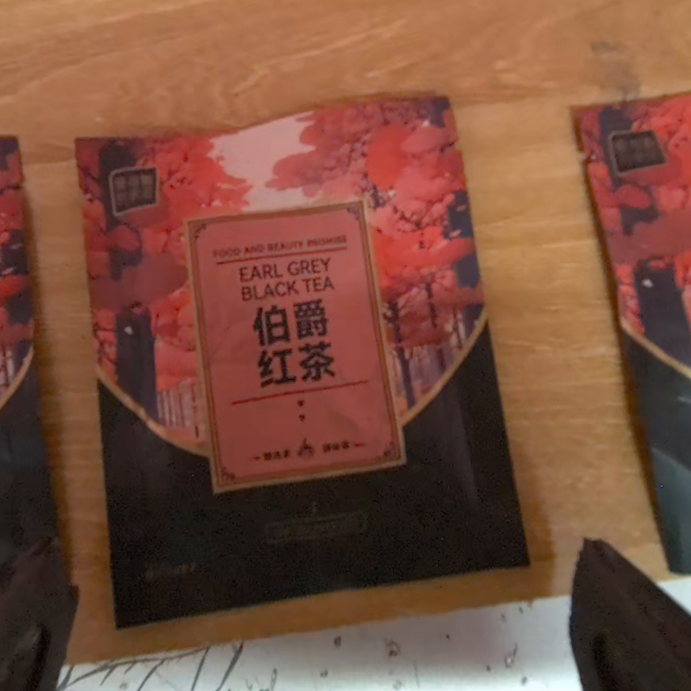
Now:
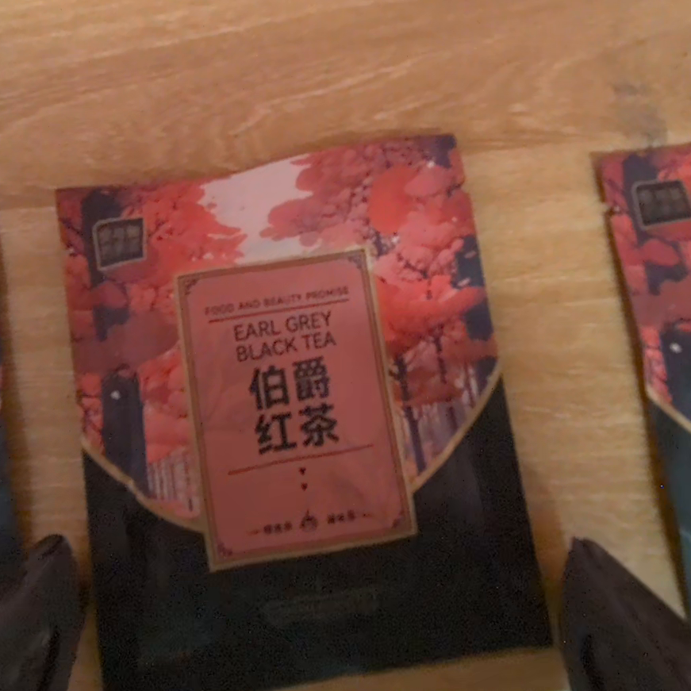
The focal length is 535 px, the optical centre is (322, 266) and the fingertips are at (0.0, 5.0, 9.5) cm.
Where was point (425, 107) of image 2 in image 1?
[414, 65]
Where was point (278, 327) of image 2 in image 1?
[281, 270]
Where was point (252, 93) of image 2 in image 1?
[251, 54]
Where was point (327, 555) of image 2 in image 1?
[322, 481]
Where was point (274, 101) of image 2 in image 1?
[271, 61]
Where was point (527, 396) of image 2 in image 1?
[509, 331]
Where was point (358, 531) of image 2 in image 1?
[351, 459]
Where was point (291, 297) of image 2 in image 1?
[293, 243]
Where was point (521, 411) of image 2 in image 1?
[504, 344]
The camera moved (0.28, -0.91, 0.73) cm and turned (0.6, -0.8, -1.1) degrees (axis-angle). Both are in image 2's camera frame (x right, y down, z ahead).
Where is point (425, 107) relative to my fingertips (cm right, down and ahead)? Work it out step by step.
In image 1: (414, 65)
Lens distortion: small, but non-square pixels can throw off triangulation
Depth ≈ 11.0 cm
Right of the camera ≈ 2.1 cm
Down from the camera ≈ -3.1 cm
Offset = (right, down, depth) − fingertips = (2.1, -3.1, 11.0) − (0.0, 5.0, 9.5) = (2.1, -8.1, 1.5) cm
Would closing now pinch that exact spot? no
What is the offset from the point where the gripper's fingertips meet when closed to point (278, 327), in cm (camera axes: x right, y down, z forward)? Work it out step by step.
In image 1: (281, 270)
Lens distortion: small
Without the rotation = (281, 270) rotated by (-0.6, 0.8, 1.1) degrees = (288, 275)
Disparity in y = 275 − 327 = -52 px
Pixels from centre = 275 − 266 = 9 px
Depth = (focal length × move down − pixels from centre × move ahead) ÷ disparity = (535 × (-0.91) − 9 × 0.73) ÷ (-52) = (-486.85 − 6.57) ÷ (-52) = -493.42 ÷ (-52) = 9.5 cm
Right of the camera = (x − centre x) × depth ÷ focal length = (278 − 322) × 9.5 ÷ 535 = -0.8 cm
Down from the camera = (y − centre y) × depth ÷ focal length = (327 − 266) × 9.5 ÷ 535 = 1.1 cm
Offset = (right, down, depth) − fingertips = (-0.8, 1.1, 9.5) − (0.0, 5.0, 9.5) = (-0.8, -3.9, 0.0) cm
Would closing now pinch that exact spot? no
